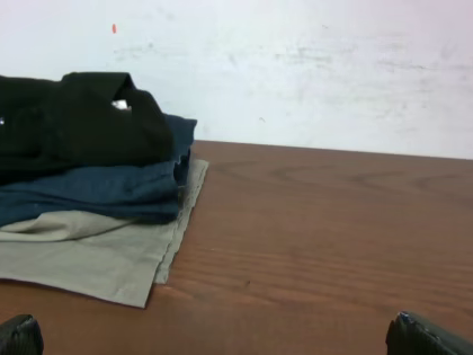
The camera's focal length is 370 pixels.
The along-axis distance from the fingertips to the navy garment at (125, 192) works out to 24.7 cm.
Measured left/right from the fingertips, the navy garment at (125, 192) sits 8.7 cm to the left.
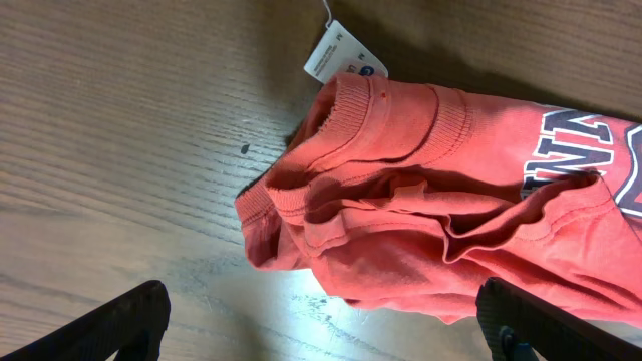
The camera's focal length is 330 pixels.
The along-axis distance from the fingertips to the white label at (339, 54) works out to 11.0 cm.
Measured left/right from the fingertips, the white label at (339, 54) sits 0.9 cm to the right.
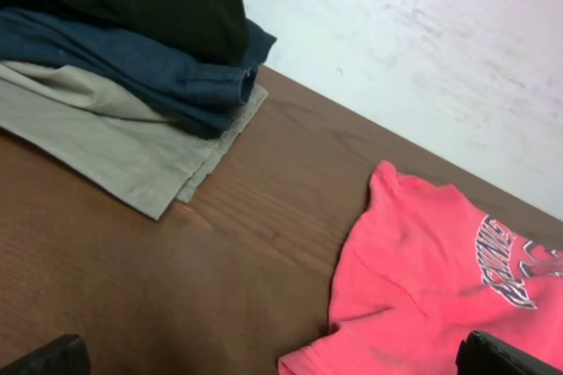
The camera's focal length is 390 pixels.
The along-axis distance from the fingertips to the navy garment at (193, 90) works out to 24.1 cm.
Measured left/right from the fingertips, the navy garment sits 6.3 cm to the left.
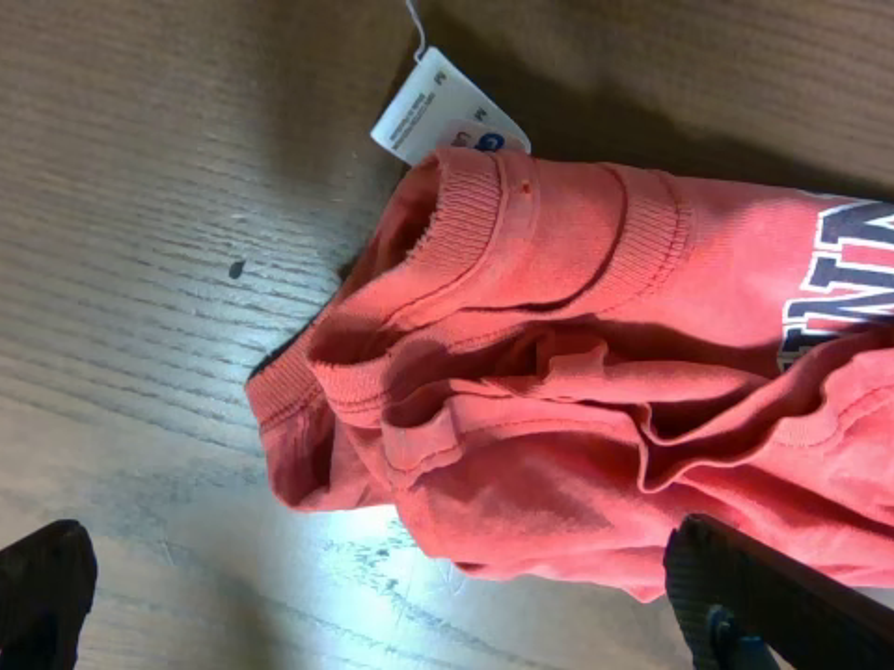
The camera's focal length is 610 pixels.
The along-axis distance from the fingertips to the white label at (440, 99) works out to 10.9 cm.
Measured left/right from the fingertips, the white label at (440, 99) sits 1.7 cm to the right.
